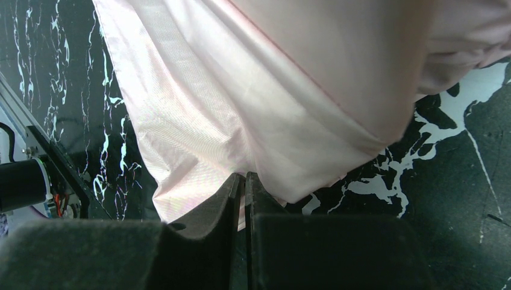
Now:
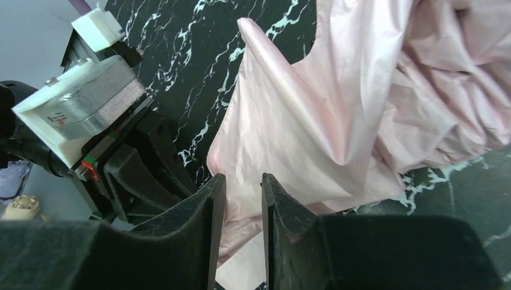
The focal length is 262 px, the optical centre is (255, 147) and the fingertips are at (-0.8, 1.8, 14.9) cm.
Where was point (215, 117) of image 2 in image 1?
[110, 122]
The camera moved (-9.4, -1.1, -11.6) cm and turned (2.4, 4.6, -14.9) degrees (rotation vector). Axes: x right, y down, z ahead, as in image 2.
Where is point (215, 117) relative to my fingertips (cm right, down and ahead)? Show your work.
In image 1: (110, 122)
Lens distortion: small
With the camera's turn undone = (110, 122) rotated by (-2.4, -4.6, 14.9) degrees = (93, 91)
Disparity in x = 93 - 215 = -122 px
Pixels from centre = 93 - 255 = -162 px
Depth = (focal length * move right - pixels from centre * move ahead) / disparity = (262 * (-9.4) - (-162) * (-11.6)) / (-122) = (-2462.8 - 1879.2) / (-122) = -4342 / (-122) = 35.6 cm
Right of the camera = (x - centre x) * depth / focal length = (215 - 255) * 35.6 / 262 = -5.4 cm
Down from the camera = (y - centre y) * depth / focal length = (117 - 147) * 35.6 / 262 = -4.1 cm
From the fingertips = (right, down, depth) - fingertips = (-5.4, -4.1, 35.6) - (-0.8, 1.8, 14.9) = (-4.6, -5.9, 20.7) cm
Between the fingers? no
